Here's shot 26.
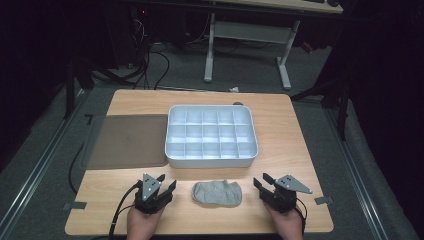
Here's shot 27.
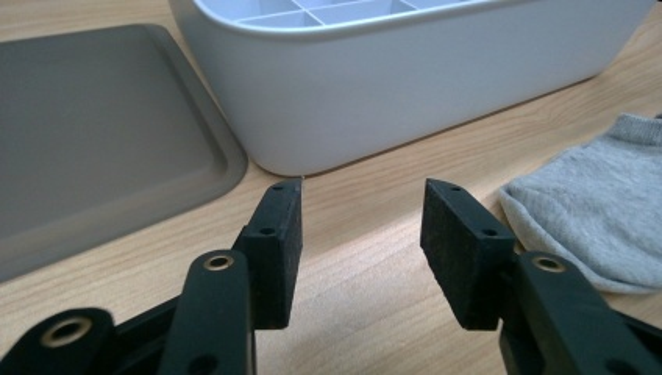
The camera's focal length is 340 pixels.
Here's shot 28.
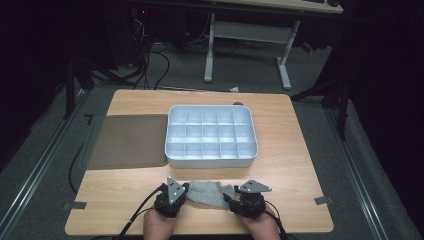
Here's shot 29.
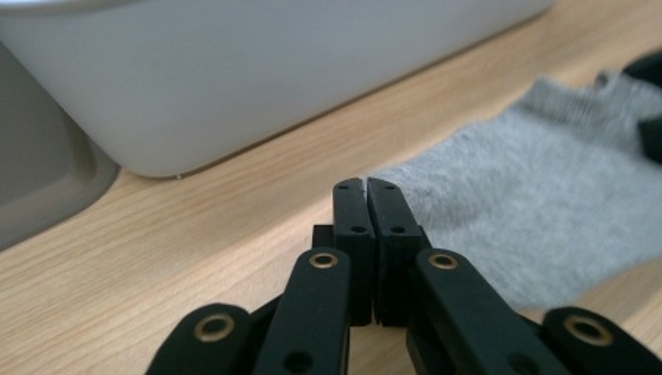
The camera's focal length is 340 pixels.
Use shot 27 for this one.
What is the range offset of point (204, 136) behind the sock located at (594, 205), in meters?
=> 0.039 m
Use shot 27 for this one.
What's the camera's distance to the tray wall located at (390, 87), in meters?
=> 0.158 m
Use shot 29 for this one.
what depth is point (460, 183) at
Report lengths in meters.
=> 0.119 m
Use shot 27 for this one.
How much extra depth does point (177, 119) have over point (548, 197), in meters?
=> 0.048 m
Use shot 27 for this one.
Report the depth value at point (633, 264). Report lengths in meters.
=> 0.138 m
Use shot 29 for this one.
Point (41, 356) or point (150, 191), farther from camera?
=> point (150, 191)
